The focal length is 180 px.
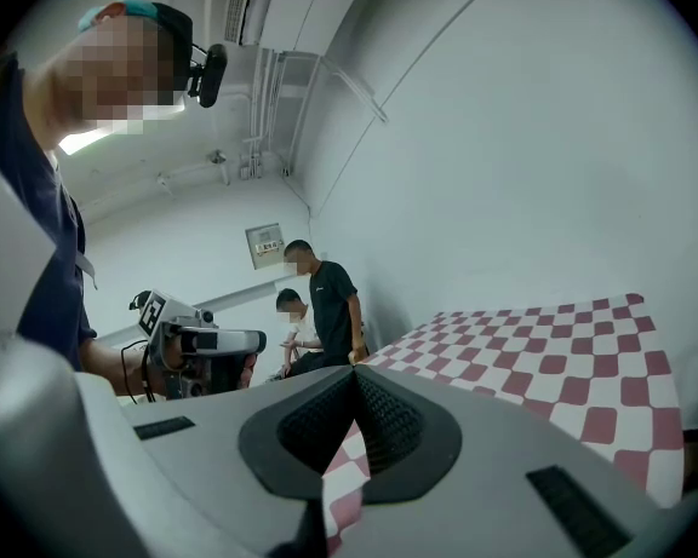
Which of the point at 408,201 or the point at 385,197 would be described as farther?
the point at 385,197

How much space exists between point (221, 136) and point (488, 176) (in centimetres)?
247.3

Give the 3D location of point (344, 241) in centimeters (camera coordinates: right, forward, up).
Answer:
(-4.6, 188.4, 39.2)

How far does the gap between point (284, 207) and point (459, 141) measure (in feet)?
7.579

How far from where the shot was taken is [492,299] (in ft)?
2.461

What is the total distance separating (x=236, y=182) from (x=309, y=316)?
2.142 meters

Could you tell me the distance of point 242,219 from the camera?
2.178 m

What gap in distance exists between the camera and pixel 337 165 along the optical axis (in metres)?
1.544

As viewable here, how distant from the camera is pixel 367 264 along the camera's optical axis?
64.61 inches

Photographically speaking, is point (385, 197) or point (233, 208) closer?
point (385, 197)

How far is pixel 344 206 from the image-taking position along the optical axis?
1.669m

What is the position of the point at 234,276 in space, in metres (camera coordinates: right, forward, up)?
(-1.424, 2.080, 0.025)

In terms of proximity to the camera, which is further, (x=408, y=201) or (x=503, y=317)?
(x=408, y=201)

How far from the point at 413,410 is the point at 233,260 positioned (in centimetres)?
252.6

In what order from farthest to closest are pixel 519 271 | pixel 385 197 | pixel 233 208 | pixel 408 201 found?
pixel 233 208 → pixel 385 197 → pixel 408 201 → pixel 519 271

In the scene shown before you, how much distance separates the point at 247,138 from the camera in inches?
64.06

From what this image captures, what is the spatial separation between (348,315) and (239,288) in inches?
62.36

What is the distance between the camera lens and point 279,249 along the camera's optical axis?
234.0 cm

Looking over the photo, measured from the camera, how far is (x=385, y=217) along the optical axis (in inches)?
49.23

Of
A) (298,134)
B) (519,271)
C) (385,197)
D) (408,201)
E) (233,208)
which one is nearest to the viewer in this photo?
(519,271)

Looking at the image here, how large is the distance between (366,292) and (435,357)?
122.4cm

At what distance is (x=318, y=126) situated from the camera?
1.559 meters

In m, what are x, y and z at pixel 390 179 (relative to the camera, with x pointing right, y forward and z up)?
(0.270, 1.087, 0.650)
